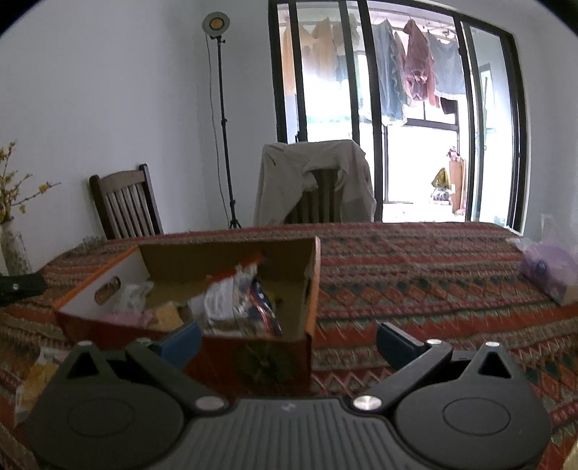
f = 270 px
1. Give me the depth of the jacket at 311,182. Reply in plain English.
That's 117.0 centimeters.
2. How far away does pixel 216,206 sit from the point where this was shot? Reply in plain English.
I'd say 197.3 centimeters.
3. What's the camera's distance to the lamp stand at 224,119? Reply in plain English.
I'd estimate 155.1 centimeters.
